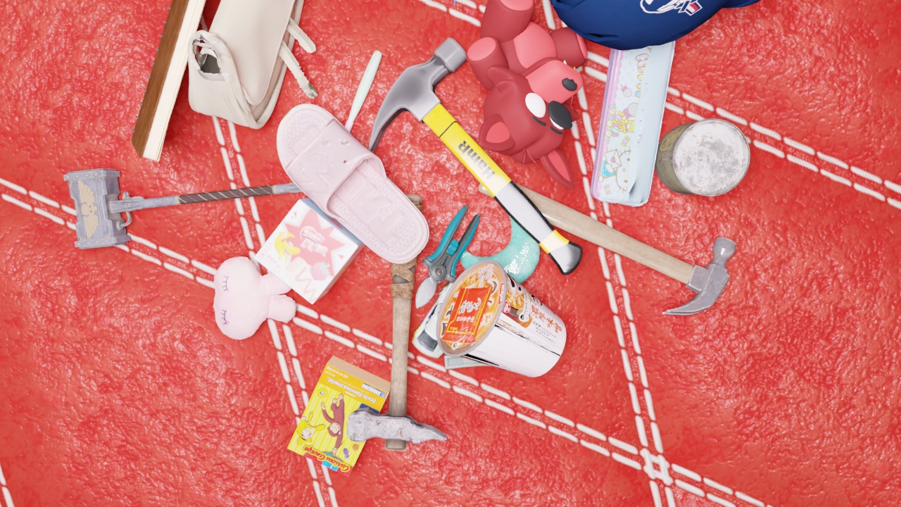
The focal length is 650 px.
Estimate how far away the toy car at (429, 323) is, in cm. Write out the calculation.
Edge pixels: (447, 283), (437, 358)
True span ≈ 9.8 cm
Span in pixels = sqrt((447 - 437)^2 + (358 - 283)^2) = 76 px
Distance from the camera = focal length * true span / span in pixels = 650 * 9.8 / 76 = 83.8 cm
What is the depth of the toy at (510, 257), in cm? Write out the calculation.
Edge pixels: (464, 267), (521, 227)
True span ≈ 9.0 cm
Span in pixels = sqrt((521 - 464)^2 + (267 - 227)^2) = 70 px
Distance from the camera = focal length * true span / span in pixels = 650 * 9.0 / 70 = 83.6 cm
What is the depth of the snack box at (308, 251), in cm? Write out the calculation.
Edge pixels: (334, 219), (285, 282)
True span ≈ 10.0 cm
Span in pixels = sqrt((334 - 285)^2 + (282 - 219)^2) = 80 px
Distance from the camera = focal length * true span / span in pixels = 650 * 10.0 / 80 = 81.2 cm
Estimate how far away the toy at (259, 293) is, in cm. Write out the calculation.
Edge pixels: (213, 305), (296, 305)
True span ≈ 10.8 cm
Span in pixels = 296 - 213 = 83 px
Distance from the camera = focal length * true span / span in pixels = 650 * 10.8 / 83 = 84.6 cm
